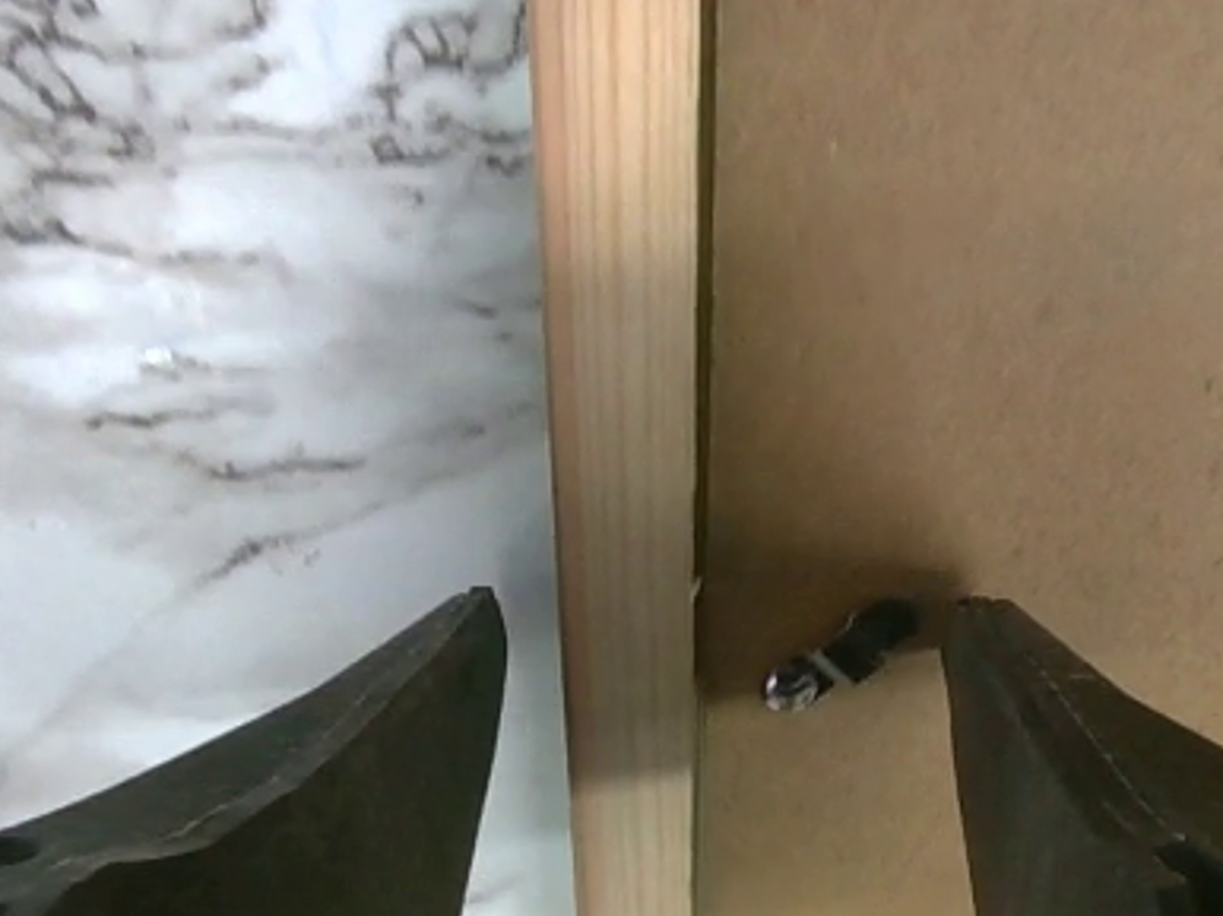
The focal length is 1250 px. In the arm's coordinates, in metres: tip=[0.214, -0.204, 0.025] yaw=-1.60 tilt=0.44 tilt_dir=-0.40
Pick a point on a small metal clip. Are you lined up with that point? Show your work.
Small metal clip: at (834, 657)
Spot straight below the gripper: (723, 584)
Error right in the picture ≈ 0.014 m
Error up in the picture ≈ -0.012 m
Picture right, in the arm's axes = (cos(yaw), sin(yaw)) = (cos(-1.60), sin(-1.60)) = (-0.029, -1.000)
Picture up, in the arm's axes = (-sin(yaw), cos(yaw)) = (1.000, -0.029)
Move = error right × picture right + error up × picture up = 0.014 × (-0.029, -1.000) + (-0.012) × (1.000, -0.029) = (-0.012, -0.014) m
New position = tip + move = (0.214, -0.204) + (-0.012, -0.014) = (0.202, -0.218) m
Distance to move = √((-0.012)² + (-0.014)²) = 0.018 m
Lined up (within 0.02 m)? 0.018 < 0.02, so yes
